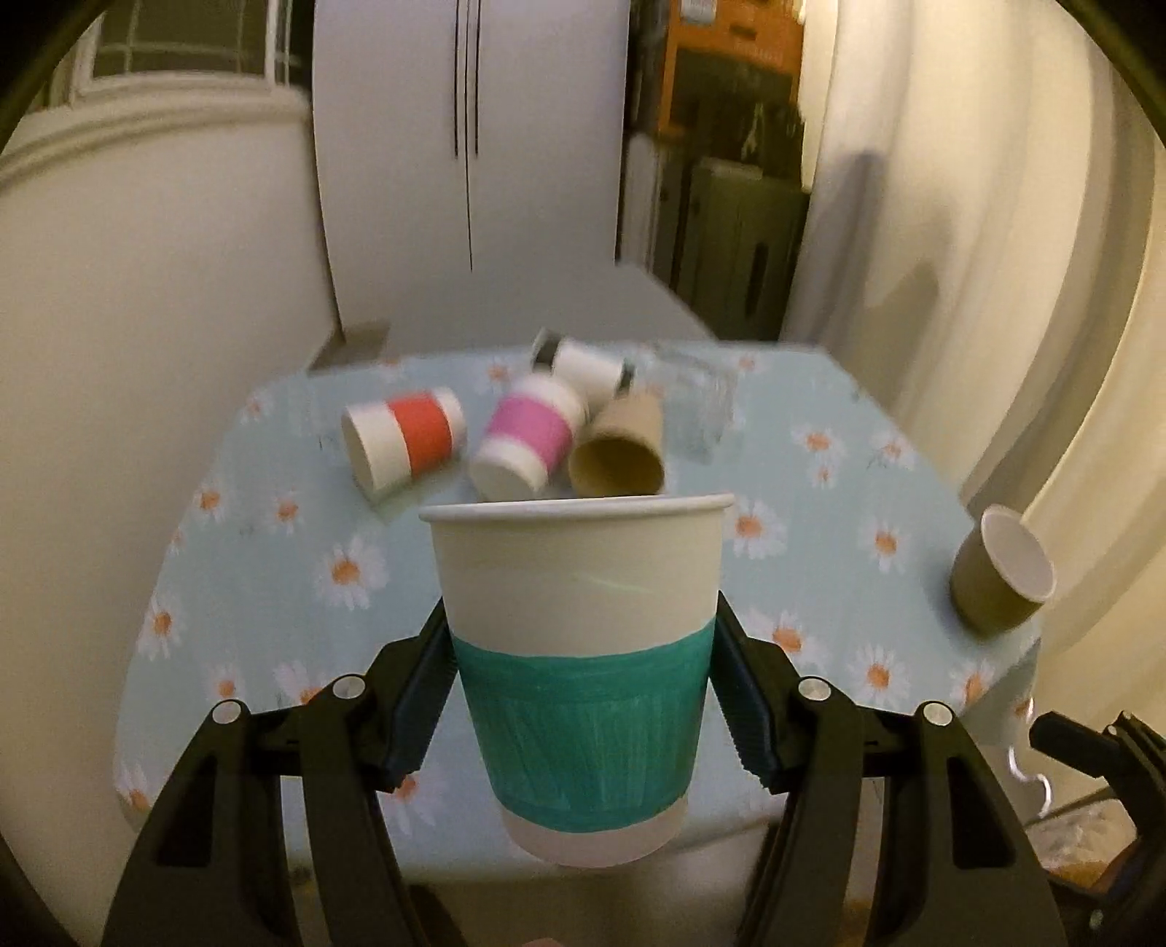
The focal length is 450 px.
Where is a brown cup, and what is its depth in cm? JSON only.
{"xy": [617, 458], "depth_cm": 33.6}
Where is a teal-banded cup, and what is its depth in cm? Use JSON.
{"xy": [581, 610], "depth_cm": 7.4}
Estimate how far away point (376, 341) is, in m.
1.45
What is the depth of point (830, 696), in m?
0.07
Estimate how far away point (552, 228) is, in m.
1.33
